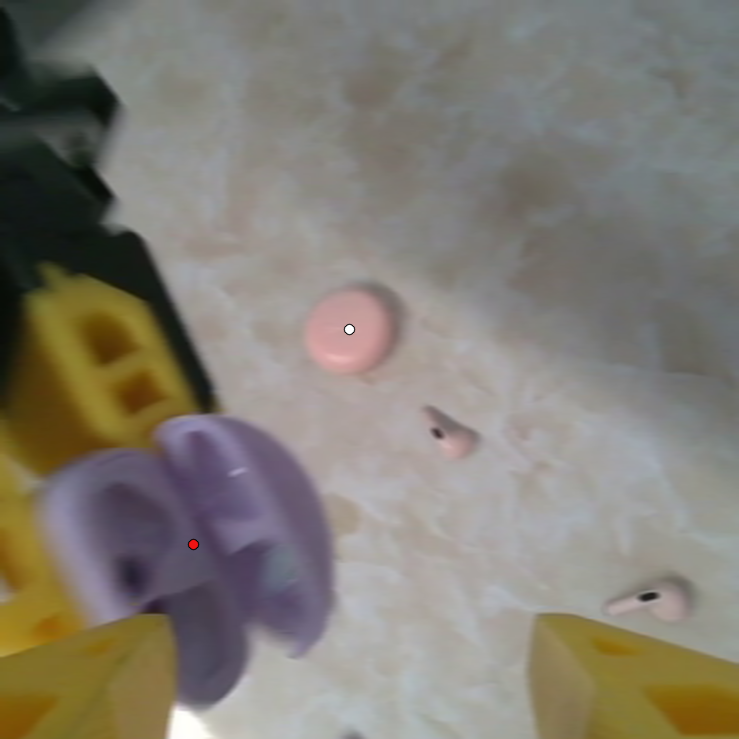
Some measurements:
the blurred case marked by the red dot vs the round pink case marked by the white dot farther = round pink case
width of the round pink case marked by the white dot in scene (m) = 0.05
